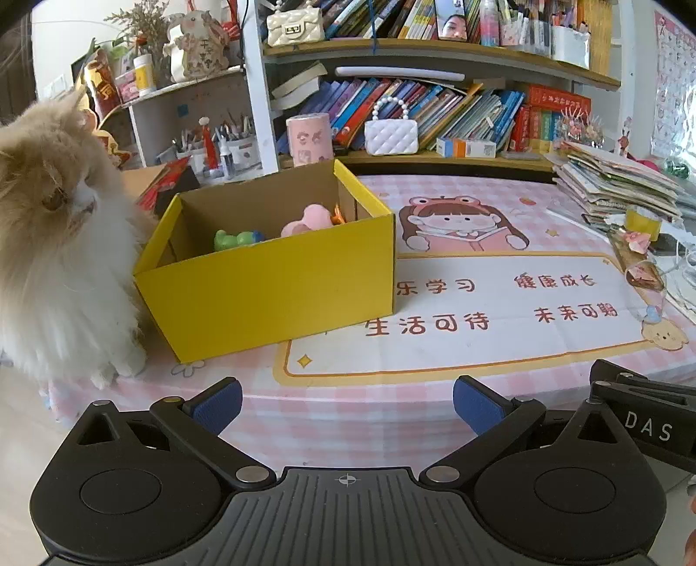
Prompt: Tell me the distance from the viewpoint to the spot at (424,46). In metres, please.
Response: I'd say 0.570 m.

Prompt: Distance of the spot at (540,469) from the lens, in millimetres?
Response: Close to 55 mm.

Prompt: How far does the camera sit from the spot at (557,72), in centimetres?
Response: Roughly 59.5 cm.

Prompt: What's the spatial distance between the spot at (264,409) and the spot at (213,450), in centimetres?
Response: ~24.3 cm

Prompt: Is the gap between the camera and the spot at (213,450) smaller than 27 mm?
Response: no

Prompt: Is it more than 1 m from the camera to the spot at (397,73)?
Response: no

